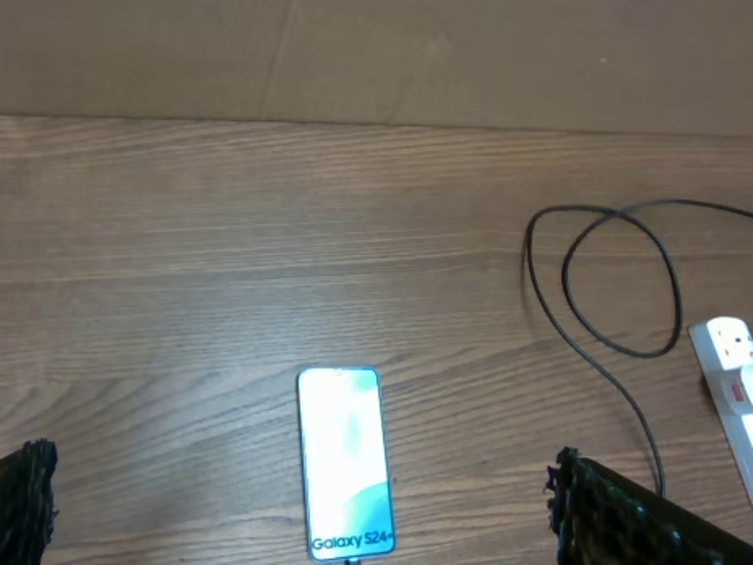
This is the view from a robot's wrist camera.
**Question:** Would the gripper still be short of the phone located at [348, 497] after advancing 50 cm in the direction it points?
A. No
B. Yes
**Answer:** A

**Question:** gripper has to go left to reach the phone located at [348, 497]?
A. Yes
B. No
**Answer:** B

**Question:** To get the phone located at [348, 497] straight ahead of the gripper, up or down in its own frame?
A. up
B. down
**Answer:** B

